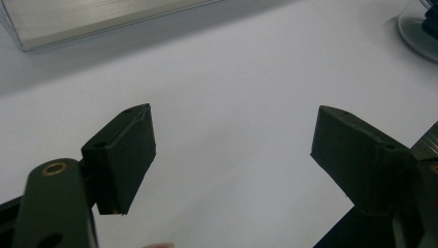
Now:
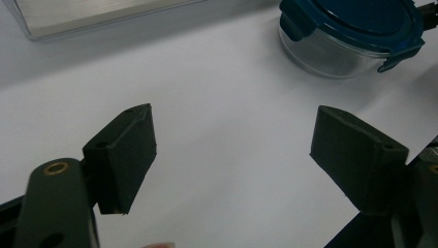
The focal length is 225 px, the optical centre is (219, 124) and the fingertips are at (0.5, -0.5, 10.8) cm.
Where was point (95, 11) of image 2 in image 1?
[87, 21]
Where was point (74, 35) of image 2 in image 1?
[67, 45]
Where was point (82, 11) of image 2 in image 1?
[74, 22]
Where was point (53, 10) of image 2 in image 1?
[45, 22]
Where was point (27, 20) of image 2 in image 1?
[19, 32]
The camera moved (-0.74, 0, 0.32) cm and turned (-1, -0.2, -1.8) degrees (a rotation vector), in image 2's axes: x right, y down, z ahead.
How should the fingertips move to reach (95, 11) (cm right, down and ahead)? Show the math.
In image 1: (87, 21)
Lens distortion: small
Corrected for the turn = (87, 21) rotated by (1, 0.2, 1.8) degrees = (90, 12)
Shift in x = 90 - 95 = -5 px, too small to triangulate
Estimated depth ≈ 23.5 cm
Right of the camera ≈ -13.1 cm
Down from the camera ≈ -11.9 cm
From the fingertips = (right, down, depth) - fingertips = (-13.1, -11.9, 23.5) - (0.5, -0.5, 10.8) = (-13.6, -11.4, 12.7) cm
Is that point where the fingertips would close? no
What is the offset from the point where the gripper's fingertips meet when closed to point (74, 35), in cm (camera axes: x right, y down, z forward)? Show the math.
In image 1: (67, 45)
Lens distortion: small
Corrected for the turn = (67, 45) rotated by (1, 0.2, 1.8) degrees = (70, 36)
Shift in x = 70 - 74 = -4 px, too small to triangulate
Estimated depth ≈ 23.1 cm
Right of the camera = (x - centre x) · depth / focal length = (74 - 219) · 23.1 / 225 = -14.9 cm
Down from the camera = (y - centre y) · depth / focal length = (35 - 124) · 23.1 / 225 = -9.1 cm
From the fingertips = (right, down, depth) - fingertips = (-14.9, -9.1, 23.1) - (0.5, -0.5, 10.8) = (-15.4, -8.6, 12.3) cm
Is that point where the fingertips would close? no
